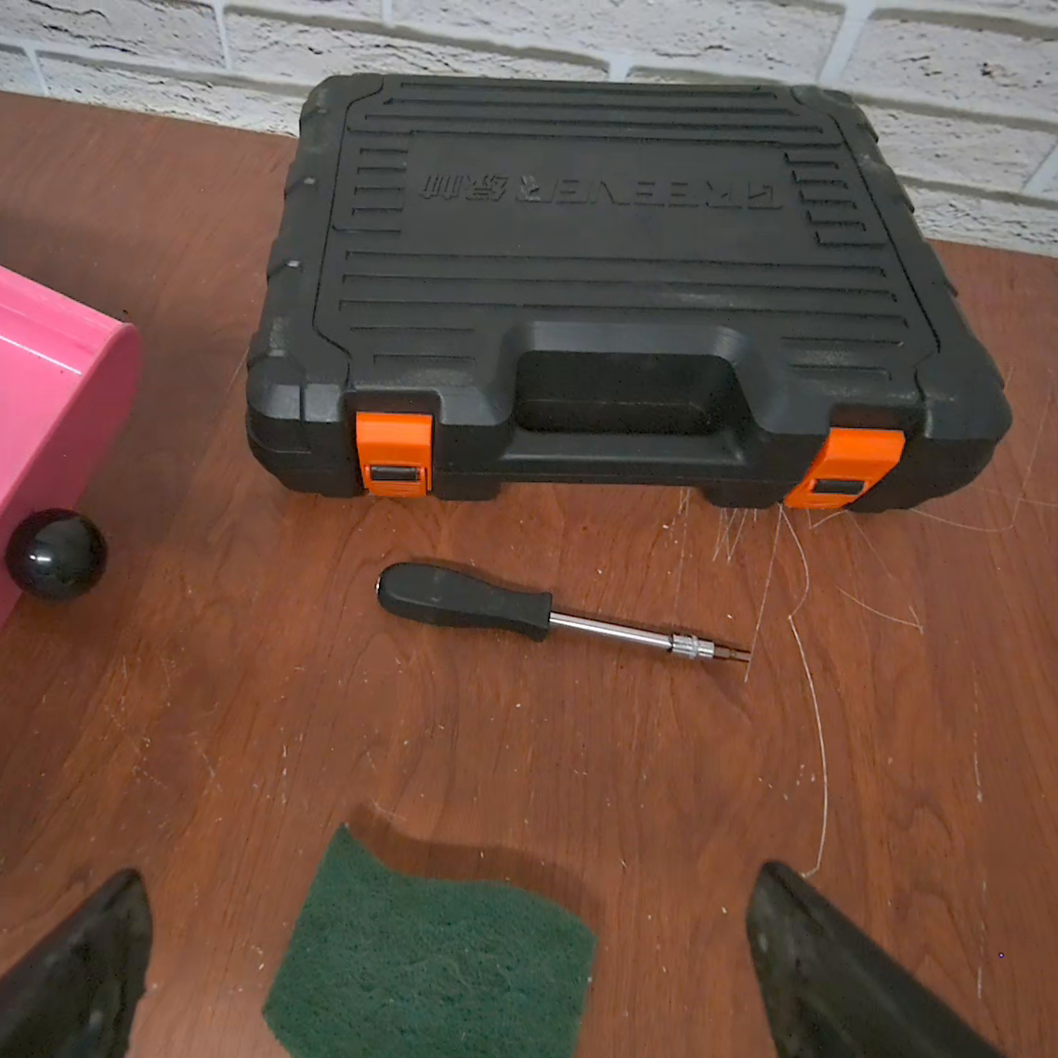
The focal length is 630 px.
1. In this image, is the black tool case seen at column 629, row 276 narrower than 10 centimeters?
No
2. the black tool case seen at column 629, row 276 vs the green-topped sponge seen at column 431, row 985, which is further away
The black tool case is the more distant one.
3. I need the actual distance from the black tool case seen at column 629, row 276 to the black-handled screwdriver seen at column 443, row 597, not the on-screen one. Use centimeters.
Somewhere around 18.0 centimeters.
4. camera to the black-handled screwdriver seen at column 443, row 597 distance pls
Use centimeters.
Estimated at 30.3 centimeters.
